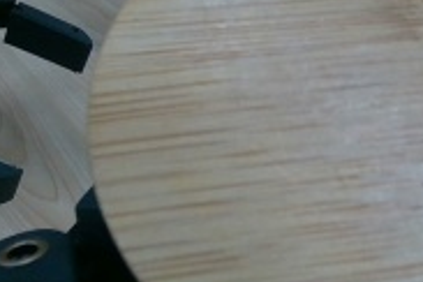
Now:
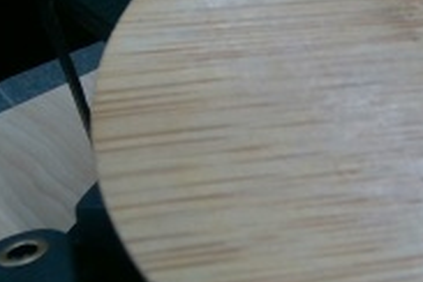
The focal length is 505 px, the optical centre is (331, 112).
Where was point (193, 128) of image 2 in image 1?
moved
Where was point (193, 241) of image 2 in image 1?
moved
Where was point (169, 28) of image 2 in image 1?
moved
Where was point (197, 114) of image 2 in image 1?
moved
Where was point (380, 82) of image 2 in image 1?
moved
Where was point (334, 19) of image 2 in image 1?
moved
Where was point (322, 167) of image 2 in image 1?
moved
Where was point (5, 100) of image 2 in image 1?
hidden
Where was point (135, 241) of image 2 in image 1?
on the gripper
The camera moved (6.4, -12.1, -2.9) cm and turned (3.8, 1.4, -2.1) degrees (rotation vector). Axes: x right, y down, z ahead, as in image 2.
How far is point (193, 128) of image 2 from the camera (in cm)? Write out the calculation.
In image 1: it moved, so can't triangulate
Estimated depth ≈ 6.6 cm
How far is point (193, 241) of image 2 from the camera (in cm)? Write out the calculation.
In image 1: it moved, so can't triangulate
Estimated depth ≈ 5.8 cm
